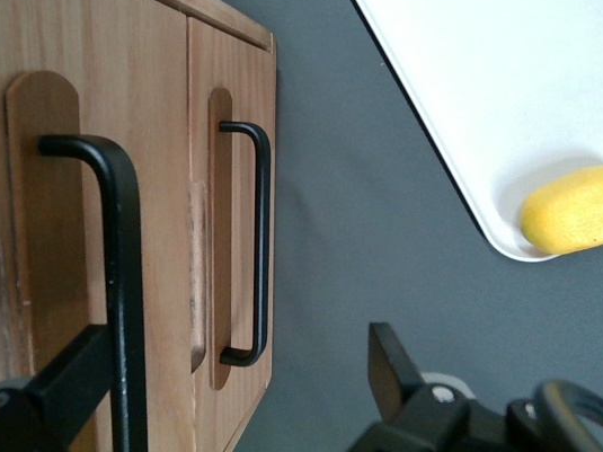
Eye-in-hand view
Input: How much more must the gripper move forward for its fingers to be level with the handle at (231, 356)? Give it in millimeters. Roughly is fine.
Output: Close to 139 millimeters.
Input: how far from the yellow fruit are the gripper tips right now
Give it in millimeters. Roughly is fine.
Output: About 266 millimeters from the yellow fruit.
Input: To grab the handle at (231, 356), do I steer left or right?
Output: Left for the handle at (231, 356).
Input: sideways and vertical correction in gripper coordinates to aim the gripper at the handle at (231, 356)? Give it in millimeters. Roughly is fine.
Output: Move 13 millimeters left and 88 millimeters down.
